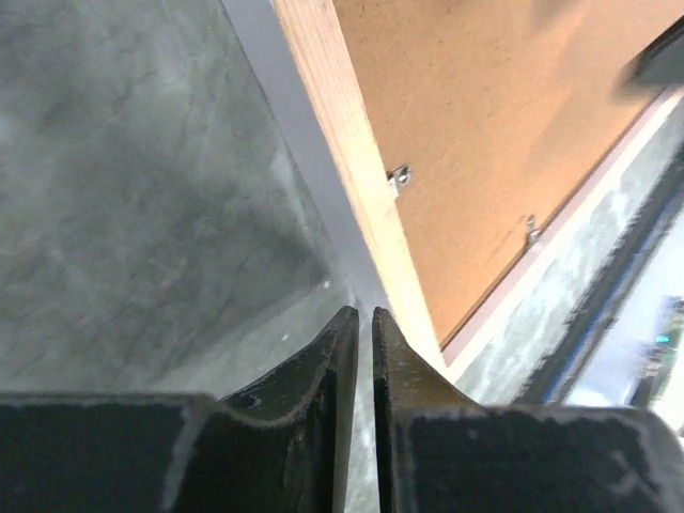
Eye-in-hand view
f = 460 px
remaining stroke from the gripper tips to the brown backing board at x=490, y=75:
8.8 cm
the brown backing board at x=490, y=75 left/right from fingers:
4.7 cm to the right
